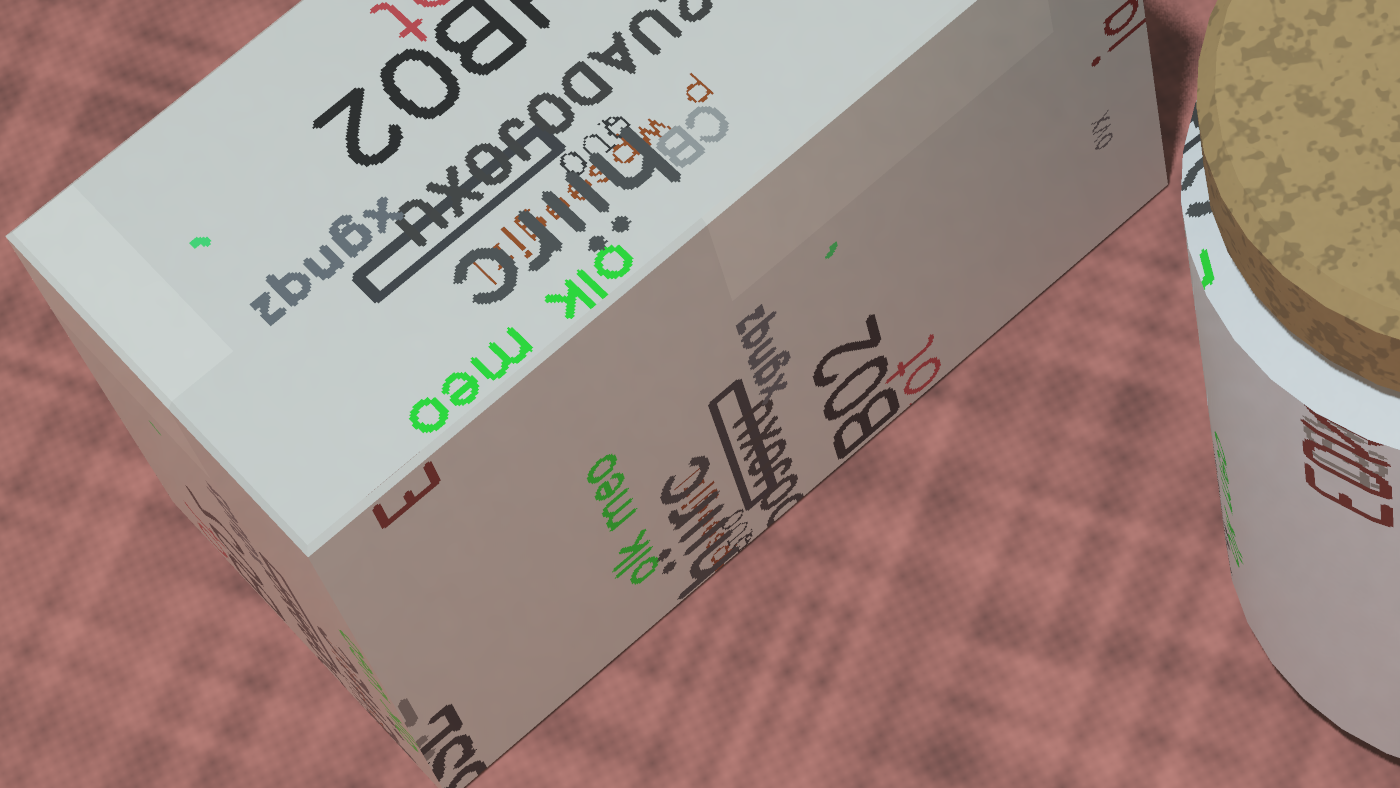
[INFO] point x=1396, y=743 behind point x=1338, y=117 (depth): 0.07m
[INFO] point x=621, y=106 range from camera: 0.46m
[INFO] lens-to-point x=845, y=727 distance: 0.50m
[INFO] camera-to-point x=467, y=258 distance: 0.46m
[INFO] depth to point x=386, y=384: 0.45m
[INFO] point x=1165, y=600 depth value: 0.50m
